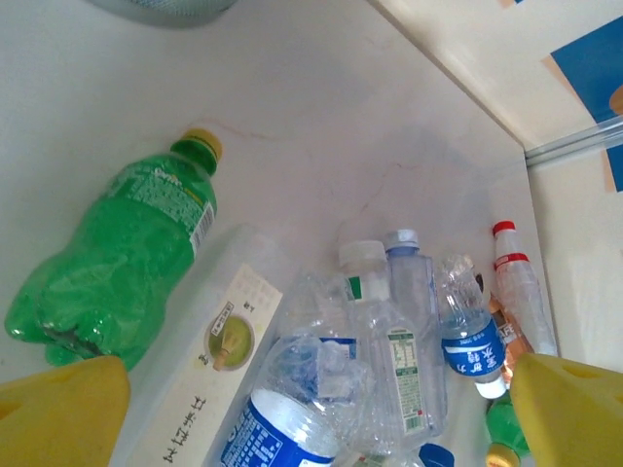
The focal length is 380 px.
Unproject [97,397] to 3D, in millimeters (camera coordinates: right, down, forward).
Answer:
(-47, 36, 83)

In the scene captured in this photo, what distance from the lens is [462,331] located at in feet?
1.27

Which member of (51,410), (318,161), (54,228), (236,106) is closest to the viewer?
(51,410)

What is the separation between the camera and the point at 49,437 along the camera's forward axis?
6.8 centimetres

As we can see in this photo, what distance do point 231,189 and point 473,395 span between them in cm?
37.7

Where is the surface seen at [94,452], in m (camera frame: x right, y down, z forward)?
(-0.047, 0.047, 0.082)

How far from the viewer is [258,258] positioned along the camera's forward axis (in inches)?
9.02

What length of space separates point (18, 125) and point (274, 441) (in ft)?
0.72

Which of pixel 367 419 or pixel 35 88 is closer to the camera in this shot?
pixel 35 88

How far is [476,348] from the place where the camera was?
15.17 inches

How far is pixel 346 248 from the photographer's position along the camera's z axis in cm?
32.7

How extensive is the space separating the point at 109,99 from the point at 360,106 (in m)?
0.28

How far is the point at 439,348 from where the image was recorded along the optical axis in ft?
1.11

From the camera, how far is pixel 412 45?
0.57 m

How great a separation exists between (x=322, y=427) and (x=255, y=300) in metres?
0.07

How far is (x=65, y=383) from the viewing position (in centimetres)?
7.6

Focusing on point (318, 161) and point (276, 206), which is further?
point (318, 161)

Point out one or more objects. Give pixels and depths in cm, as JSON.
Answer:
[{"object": "green bottle", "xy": [118, 253], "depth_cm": 17.2}]
